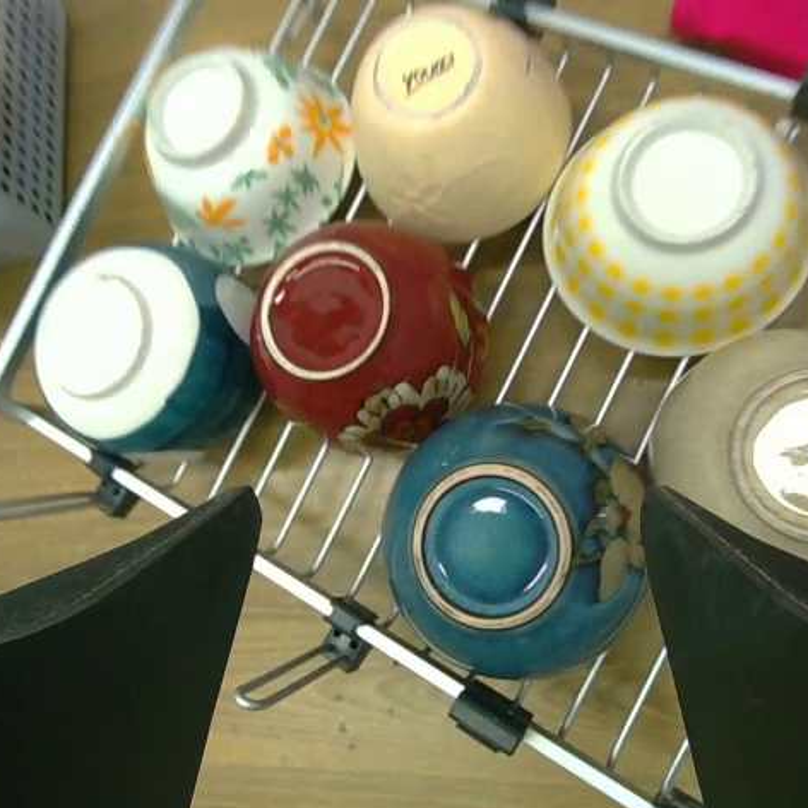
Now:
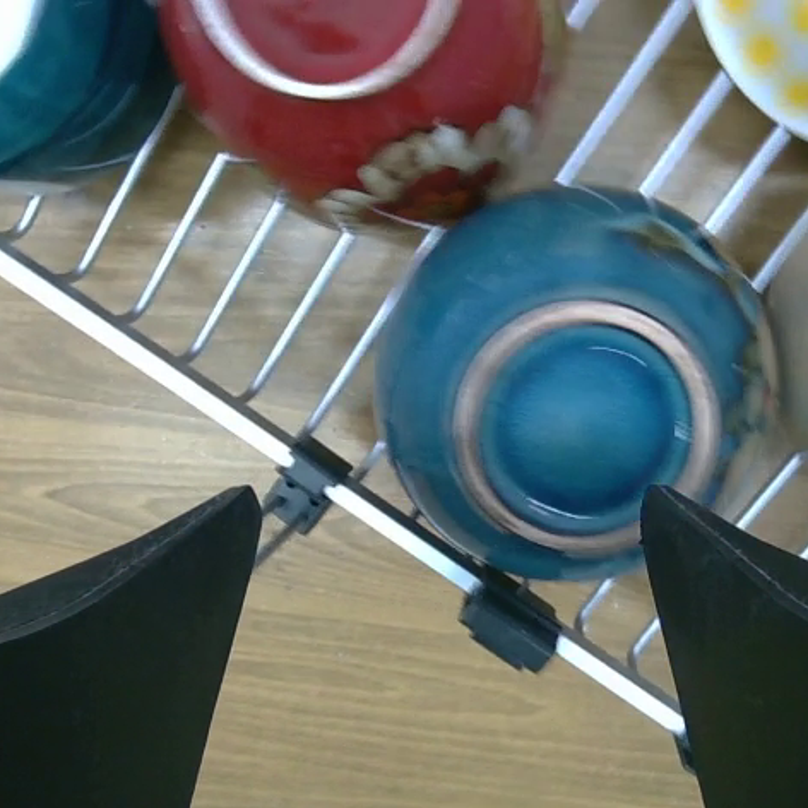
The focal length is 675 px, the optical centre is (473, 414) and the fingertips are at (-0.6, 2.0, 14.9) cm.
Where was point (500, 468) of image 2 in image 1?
[443, 577]
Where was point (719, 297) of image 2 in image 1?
[572, 454]
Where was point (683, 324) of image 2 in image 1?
[542, 471]
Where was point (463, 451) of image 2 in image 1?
[419, 567]
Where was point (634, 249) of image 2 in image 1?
[513, 433]
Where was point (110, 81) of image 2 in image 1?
[227, 389]
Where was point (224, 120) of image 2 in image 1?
[286, 402]
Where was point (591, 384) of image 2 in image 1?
[494, 515]
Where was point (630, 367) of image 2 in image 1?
[516, 501]
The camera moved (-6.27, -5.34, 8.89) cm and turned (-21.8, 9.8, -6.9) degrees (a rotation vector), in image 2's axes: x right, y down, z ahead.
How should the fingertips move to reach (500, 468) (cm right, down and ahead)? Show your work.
Same point in image 1: (443, 577)
Lens distortion: small
Without the rotation = (443, 577) rotated by (21.8, -9.8, 6.9) degrees = (322, 305)
Shift in x = 322 - 500 = -178 px
Pixels from centre = 322 - 473 = -151 px
Depth = (focal length * move right - pixels from centre * move ahead) / shift = (675 * (-6.27) - (-151) * 8.89) / (-178) = (-4232.25 - (-1342.39)) / (-178) = -2889.86 / (-178) = 16.2 cm
Right of the camera = (x - centre x) * depth / focal length = (500 - 473) * 16.2 / 675 = 0.6 cm
Down from the camera = (y - centre y) * depth / focal length = (468 - 414) * 16.2 / 675 = 1.3 cm
Offset = (right, down, depth) - fingertips = (0.6, 1.3, 16.2) - (-0.6, 2.0, 14.9) = (1.2, -0.7, 1.3) cm
Would the fingertips close on that exact spot? maybe
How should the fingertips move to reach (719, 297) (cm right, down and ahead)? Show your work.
Same point in image 1: (572, 454)
Lens distortion: small
Without the rotation = (572, 454) rotated by (21.8, -9.8, 6.9) degrees = (467, 196)
Shift in x = 467 - 719 = -252 px
Pixels from centre = 467 - 473 = -6 px
Depth = (focal length * move right - pixels from centre * move ahead) / shift = (675 * (-6.27) - (-6) * 8.89) / (-252) = (-4232.25 - (-53.34)) / (-252) = -4178.91 / (-252) = 16.6 cm
Right of the camera = (x - centre x) * depth / focal length = (719 - 473) * 16.6 / 675 = 6.0 cm
Down from the camera = (y - centre y) * depth / focal length = (297 - 414) * 16.6 / 675 = -2.9 cm
Offset = (right, down, depth) - fingertips = (6.0, -2.9, 16.6) - (-0.6, 2.0, 14.9) = (6.6, -4.9, 1.7) cm
Would the fingertips close on that exact spot? no
